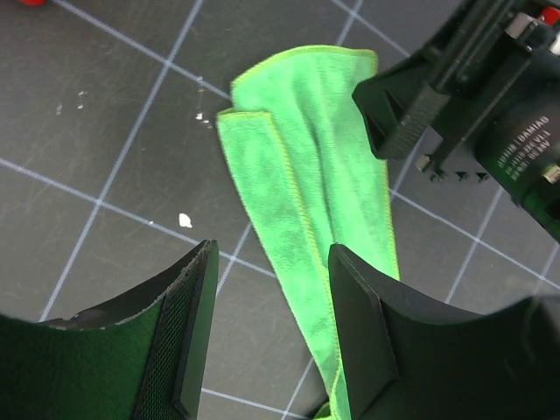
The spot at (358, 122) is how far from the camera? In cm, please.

28.1 cm

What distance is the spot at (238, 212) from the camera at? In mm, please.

266 mm

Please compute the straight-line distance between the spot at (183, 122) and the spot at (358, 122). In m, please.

0.138 m

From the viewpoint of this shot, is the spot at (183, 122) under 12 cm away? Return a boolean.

False

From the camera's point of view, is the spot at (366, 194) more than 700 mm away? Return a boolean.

False

